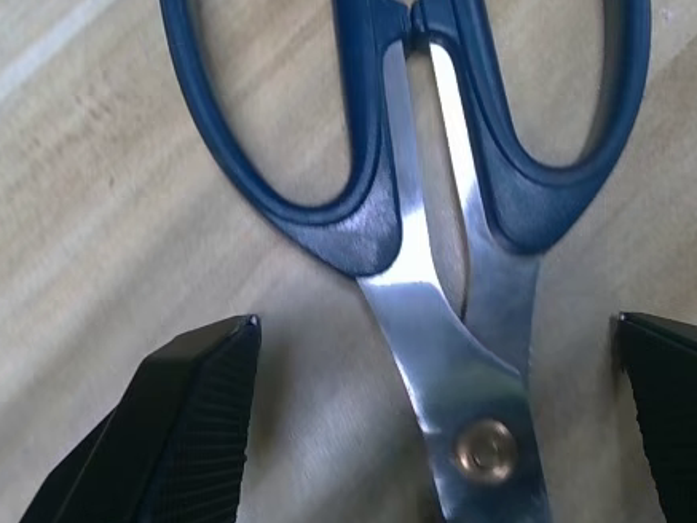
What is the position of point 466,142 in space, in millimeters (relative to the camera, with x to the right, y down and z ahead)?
(20, -20, 104)

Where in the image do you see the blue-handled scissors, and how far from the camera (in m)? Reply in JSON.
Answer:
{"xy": [423, 193], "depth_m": 0.106}

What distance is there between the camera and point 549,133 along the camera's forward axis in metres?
0.11

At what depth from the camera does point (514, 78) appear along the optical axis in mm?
109

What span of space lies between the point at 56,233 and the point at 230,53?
0.04 meters

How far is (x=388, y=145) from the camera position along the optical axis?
0.340 feet

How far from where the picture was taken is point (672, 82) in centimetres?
10.8

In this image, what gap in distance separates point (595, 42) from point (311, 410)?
0.08 m

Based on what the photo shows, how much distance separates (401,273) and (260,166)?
0.03 meters

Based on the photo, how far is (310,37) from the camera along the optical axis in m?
0.11

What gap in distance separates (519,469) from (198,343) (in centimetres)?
5.2

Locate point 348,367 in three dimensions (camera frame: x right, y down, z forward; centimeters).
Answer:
(0.0, 1.7, 10.3)

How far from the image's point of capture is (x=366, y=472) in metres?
0.10

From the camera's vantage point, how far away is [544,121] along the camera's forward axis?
10.8 cm

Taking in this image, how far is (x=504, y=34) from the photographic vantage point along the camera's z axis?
111 millimetres
